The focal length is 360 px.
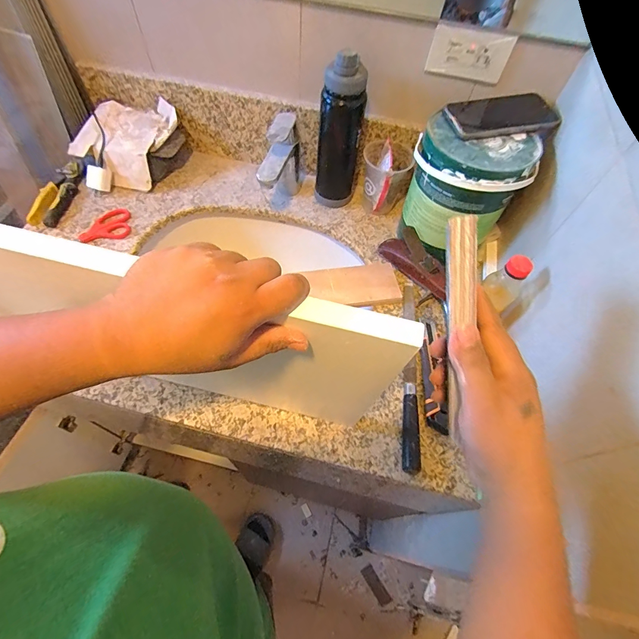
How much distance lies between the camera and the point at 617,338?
1.110 feet

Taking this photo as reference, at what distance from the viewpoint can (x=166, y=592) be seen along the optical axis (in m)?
0.229

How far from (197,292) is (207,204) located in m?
0.587

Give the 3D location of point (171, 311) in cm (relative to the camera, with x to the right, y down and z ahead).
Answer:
(-9.7, -0.5, 23.3)

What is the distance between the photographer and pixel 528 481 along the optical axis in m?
0.235

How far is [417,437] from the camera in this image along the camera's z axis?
508mm

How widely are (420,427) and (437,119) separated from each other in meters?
0.480

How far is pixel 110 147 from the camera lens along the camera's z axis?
0.727 metres

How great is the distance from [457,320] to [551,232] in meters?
0.353

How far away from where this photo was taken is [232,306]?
0.773 ft

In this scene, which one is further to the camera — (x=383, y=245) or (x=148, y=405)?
(x=383, y=245)

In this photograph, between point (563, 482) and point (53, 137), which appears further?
point (53, 137)

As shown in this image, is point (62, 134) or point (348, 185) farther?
point (62, 134)

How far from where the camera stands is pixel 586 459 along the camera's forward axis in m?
0.339

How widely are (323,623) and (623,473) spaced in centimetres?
117.8

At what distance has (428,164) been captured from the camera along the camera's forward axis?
53.6cm

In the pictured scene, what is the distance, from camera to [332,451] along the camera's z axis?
51.0 cm

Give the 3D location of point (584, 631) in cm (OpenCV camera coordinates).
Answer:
(105.2, 124.1, 142.2)

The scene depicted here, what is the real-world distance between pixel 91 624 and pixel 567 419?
1.393ft

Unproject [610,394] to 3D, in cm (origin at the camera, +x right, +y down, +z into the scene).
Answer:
(26.3, 6.8, 32.5)

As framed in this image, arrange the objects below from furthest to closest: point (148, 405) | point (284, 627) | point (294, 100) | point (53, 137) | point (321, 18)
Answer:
1. point (284, 627)
2. point (53, 137)
3. point (294, 100)
4. point (321, 18)
5. point (148, 405)

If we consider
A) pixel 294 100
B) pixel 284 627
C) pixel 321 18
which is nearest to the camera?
pixel 321 18

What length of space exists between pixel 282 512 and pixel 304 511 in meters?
0.078
